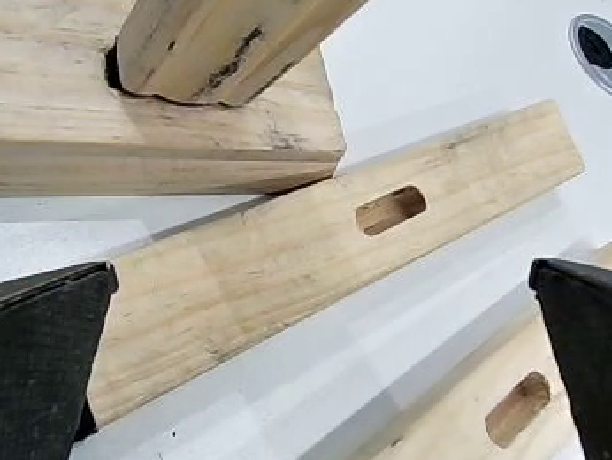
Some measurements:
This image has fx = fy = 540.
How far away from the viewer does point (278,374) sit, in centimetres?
16.1 cm
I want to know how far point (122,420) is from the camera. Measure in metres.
0.141 m
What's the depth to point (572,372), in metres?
0.084 m
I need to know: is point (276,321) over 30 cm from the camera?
No
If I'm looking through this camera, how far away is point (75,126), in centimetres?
13.9 cm
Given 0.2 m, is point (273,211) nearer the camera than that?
Yes
